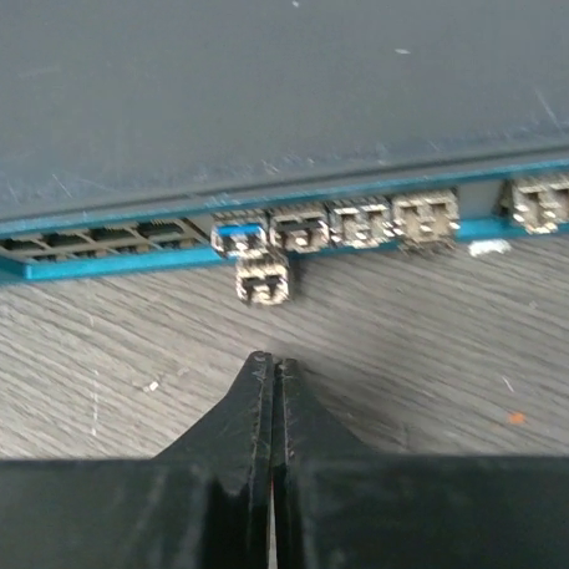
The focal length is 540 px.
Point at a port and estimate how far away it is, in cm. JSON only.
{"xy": [425, 211], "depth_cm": 11.9}
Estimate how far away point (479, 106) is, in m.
0.11
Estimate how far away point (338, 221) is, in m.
0.12
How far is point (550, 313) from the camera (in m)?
0.14
